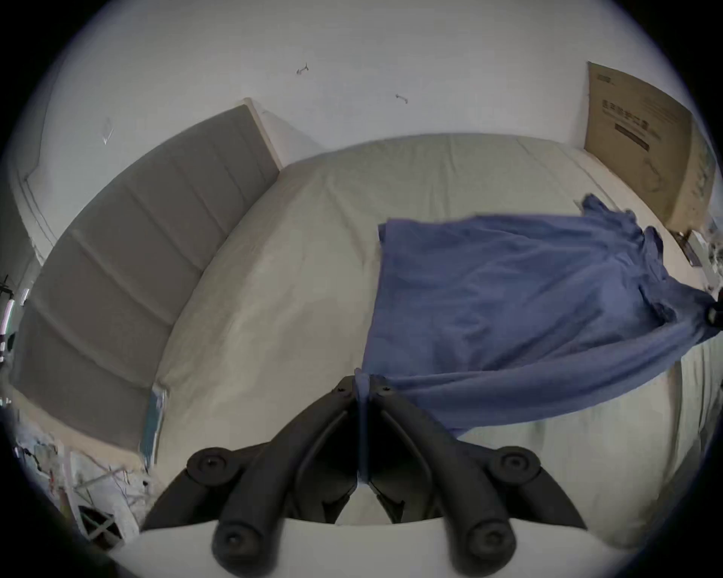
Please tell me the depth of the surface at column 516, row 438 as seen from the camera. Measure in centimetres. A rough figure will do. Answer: The surface at column 516, row 438 sits about 14 centimetres away.
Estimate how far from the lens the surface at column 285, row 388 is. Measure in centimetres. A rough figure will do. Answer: 23 centimetres, roughly.
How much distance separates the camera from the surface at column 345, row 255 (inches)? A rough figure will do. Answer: The depth is 13 inches.
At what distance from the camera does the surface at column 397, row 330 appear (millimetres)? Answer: About 227 millimetres.
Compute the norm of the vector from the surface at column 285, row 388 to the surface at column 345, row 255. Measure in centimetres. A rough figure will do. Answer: That's roughly 22 centimetres.
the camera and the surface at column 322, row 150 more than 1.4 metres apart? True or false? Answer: false
